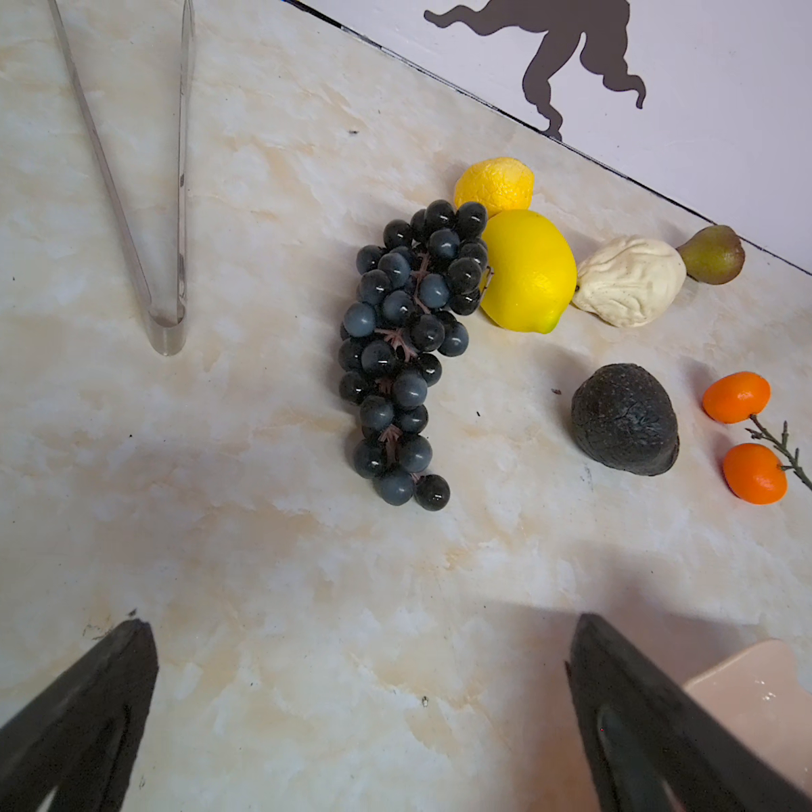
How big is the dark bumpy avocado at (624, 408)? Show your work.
True span ≈ 6.2 cm
Edges: (624, 363), (624, 469)
Apparent span = 469 − 363 = 106 px
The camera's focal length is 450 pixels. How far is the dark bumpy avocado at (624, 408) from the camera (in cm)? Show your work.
Depth = focal length × true span / apparent span = 450 × 6.2 / 106 = 26.3 cm
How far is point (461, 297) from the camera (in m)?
0.249
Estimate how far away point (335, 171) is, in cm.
32.9
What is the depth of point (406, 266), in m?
0.248
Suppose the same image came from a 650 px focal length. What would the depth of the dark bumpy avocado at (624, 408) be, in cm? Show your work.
Depth = focal length × true span / apparent span = 650 × 6.2 / 106 = 38.0 cm
